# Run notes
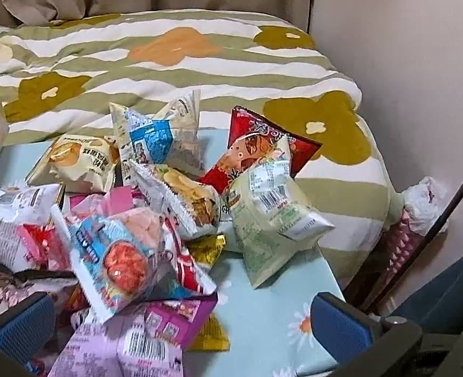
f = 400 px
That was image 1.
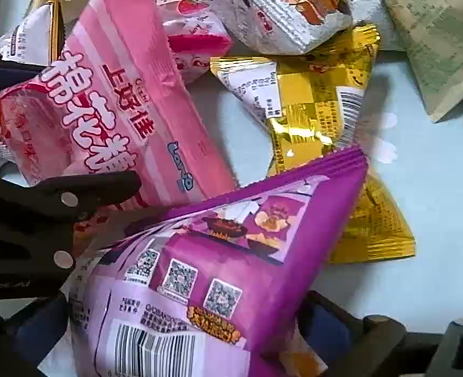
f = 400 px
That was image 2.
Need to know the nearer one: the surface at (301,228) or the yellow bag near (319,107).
surface at (301,228)
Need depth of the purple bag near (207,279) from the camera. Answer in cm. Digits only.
10.7
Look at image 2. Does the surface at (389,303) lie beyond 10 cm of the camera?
Yes
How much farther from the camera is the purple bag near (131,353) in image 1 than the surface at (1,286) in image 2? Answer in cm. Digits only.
15.2
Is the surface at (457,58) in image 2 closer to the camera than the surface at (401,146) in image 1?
Yes
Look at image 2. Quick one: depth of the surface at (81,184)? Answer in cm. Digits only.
14.8
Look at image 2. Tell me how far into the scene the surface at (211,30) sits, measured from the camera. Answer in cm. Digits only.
19.8
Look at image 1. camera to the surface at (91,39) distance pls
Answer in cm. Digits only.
118.7
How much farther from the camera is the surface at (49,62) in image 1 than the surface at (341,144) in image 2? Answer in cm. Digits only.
95.8
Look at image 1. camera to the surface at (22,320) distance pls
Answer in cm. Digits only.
9.7
